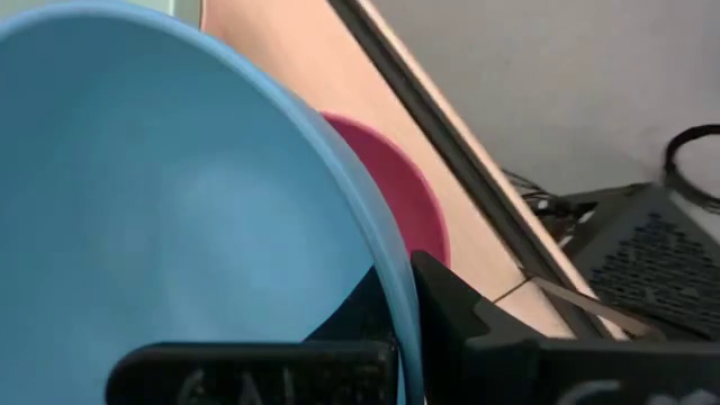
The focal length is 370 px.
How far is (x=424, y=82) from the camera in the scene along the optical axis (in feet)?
0.991

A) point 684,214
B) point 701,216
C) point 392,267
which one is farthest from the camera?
point 701,216

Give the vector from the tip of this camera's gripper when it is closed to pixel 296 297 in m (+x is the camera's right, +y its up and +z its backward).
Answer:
(-0.034, -0.015, -0.023)

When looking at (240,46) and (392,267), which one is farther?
(240,46)

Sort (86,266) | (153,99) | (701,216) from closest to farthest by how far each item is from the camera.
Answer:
(153,99), (86,266), (701,216)

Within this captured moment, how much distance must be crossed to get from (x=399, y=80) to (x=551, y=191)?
0.997 meters

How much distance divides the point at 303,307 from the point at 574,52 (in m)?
1.315

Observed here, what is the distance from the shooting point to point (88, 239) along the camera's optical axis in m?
0.136

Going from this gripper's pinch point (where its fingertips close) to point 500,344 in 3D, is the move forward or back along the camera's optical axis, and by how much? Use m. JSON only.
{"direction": "back", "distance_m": 0.053}

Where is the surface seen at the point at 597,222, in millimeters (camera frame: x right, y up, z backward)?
(385, -28, -588)

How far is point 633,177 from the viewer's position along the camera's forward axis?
109.4cm

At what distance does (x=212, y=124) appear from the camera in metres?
0.119

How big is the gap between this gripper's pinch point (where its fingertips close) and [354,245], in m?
0.015

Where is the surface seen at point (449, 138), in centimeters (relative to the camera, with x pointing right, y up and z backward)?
(6.9, 5.2, -28.7)

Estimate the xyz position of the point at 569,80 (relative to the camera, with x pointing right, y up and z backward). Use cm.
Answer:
(65.0, 38.8, -112.5)

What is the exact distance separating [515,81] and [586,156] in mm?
319

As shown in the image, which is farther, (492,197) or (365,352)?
(492,197)

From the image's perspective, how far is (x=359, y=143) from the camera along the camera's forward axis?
19.4 centimetres

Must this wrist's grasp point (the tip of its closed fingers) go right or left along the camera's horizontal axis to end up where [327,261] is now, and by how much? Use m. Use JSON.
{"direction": "left", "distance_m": 0.022}

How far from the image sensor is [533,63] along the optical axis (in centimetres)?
113.8

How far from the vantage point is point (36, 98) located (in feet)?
0.359

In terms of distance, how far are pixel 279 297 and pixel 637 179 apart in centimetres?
129.7

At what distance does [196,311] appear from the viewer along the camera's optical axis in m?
0.144

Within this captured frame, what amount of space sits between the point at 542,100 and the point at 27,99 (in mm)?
1255

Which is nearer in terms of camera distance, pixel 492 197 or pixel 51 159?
pixel 51 159

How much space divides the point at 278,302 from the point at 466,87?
1.157 meters

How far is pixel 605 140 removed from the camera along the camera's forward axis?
110.7cm
